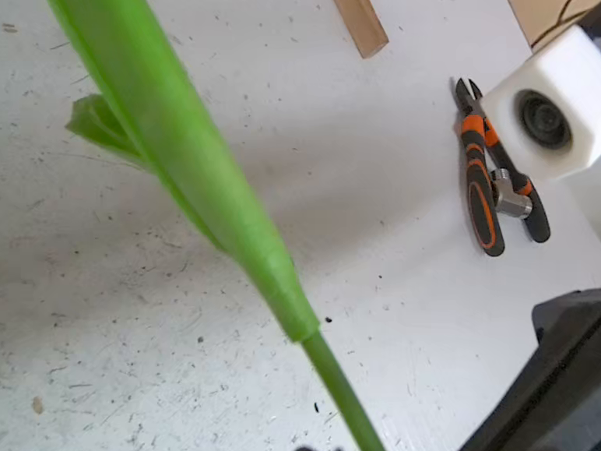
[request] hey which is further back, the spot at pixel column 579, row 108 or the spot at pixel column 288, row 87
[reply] the spot at pixel column 288, row 87
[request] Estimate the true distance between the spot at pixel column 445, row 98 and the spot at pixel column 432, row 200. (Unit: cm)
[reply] 10.2 cm
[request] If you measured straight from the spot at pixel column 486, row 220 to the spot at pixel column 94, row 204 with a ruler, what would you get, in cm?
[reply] 27.1 cm
